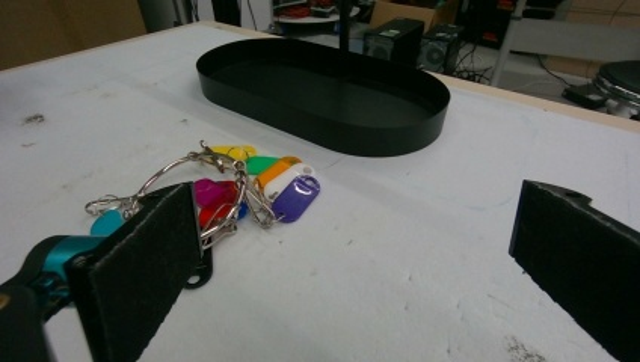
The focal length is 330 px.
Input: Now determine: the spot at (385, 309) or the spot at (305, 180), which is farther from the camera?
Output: The spot at (305, 180)
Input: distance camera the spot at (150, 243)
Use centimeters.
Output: 6.9 cm
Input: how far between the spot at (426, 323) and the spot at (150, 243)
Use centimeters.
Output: 15.0 cm
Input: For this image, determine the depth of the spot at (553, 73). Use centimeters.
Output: 213.7 cm
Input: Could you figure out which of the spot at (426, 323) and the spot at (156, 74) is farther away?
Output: The spot at (156, 74)
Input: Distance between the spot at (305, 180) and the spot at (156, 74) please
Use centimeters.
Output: 30.4 cm
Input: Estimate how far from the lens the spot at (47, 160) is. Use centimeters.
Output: 28.0 cm
